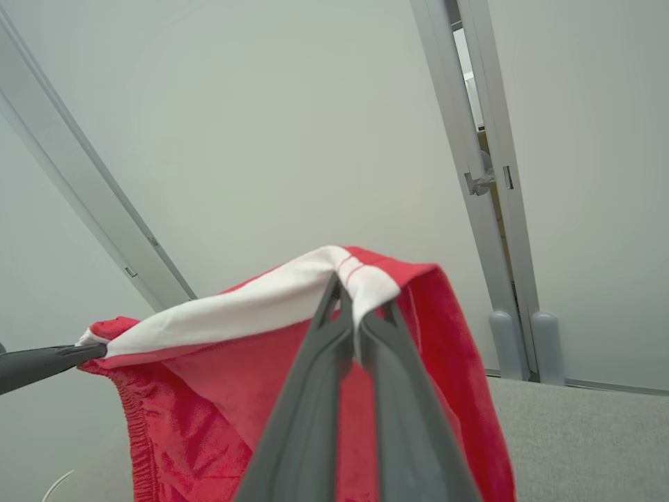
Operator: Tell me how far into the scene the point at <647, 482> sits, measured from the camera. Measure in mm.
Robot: 228
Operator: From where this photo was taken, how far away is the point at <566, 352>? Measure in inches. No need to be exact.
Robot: 23
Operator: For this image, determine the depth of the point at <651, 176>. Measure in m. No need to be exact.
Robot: 0.39
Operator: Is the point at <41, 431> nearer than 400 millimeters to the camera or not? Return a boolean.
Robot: false
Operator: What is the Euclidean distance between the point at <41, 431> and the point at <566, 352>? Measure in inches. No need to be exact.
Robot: 50
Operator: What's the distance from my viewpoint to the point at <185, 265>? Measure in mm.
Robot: 1035
